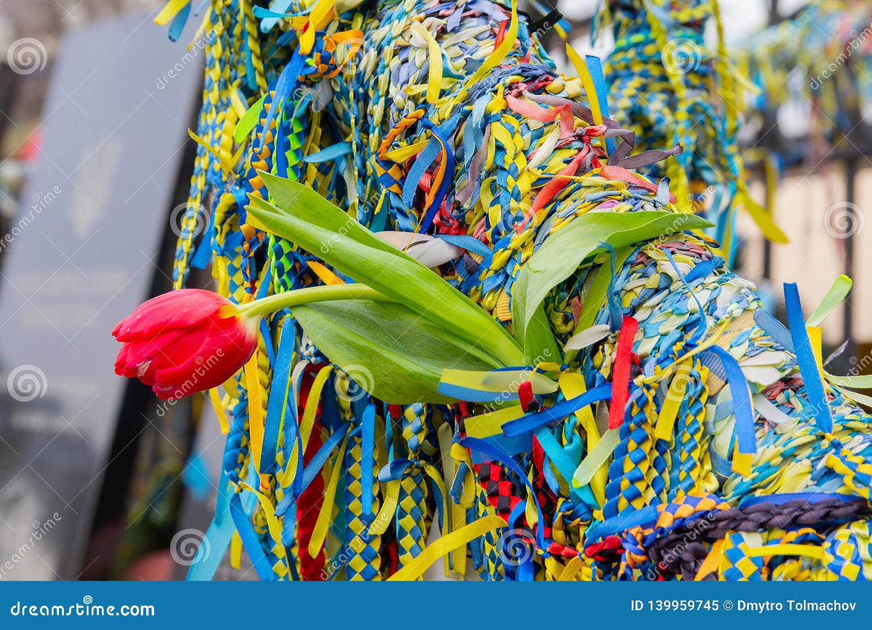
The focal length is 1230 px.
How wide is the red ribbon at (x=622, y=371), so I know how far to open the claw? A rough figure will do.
7 millimeters.
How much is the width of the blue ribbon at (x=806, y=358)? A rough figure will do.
7 millimeters.
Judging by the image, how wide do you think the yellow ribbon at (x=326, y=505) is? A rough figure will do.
6 millimeters.
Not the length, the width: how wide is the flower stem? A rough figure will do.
7 millimeters.
